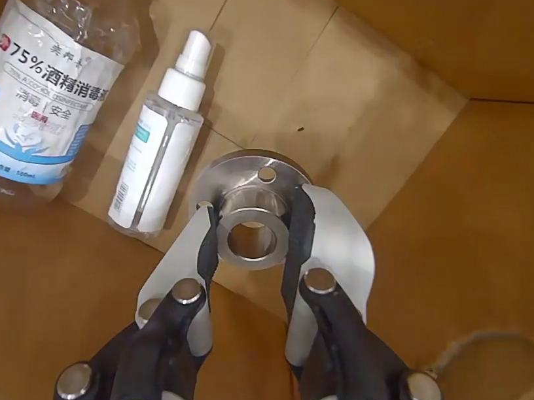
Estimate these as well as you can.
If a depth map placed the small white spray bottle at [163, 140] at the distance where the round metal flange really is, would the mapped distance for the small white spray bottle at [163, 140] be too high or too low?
too low
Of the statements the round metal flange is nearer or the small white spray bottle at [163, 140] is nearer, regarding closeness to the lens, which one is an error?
the small white spray bottle is nearer
